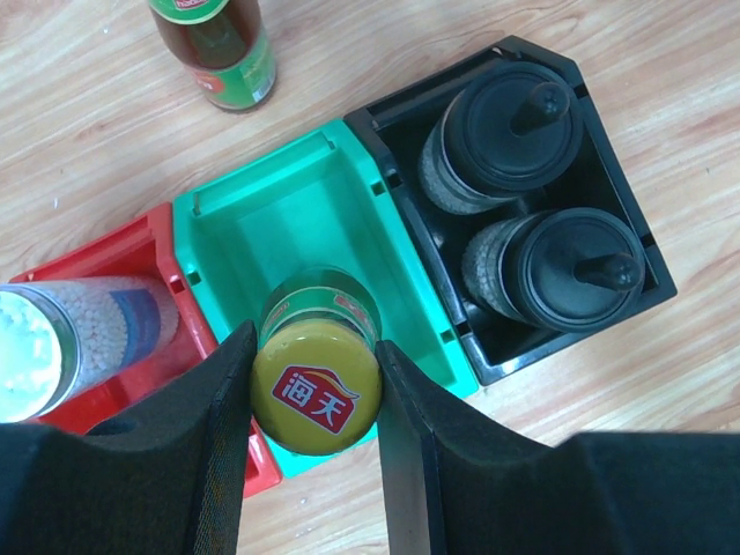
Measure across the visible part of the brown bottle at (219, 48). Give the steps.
Real size ≈ 4.8 cm
Opposite edges: (180, 60), (265, 35)
Apparent size = √((265 - 180)² + (60 - 35)²) = 89 px
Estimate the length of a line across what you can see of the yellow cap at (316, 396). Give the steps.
Real size ≈ 3.3 cm
Opposite edges: (316, 318), (316, 454)
Apparent size = 454 - 318 = 136 px
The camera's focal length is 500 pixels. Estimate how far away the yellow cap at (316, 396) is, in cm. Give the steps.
Depth = focal length × real size / apparent size = 500 × 3.3 / 136 = 12.1 cm
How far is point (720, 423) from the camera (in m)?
0.353
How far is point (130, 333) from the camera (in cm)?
26.8
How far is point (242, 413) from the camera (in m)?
0.088
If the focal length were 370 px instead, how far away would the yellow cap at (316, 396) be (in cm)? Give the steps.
Depth = focal length × real size / apparent size = 370 × 3.3 / 136 = 9.0 cm
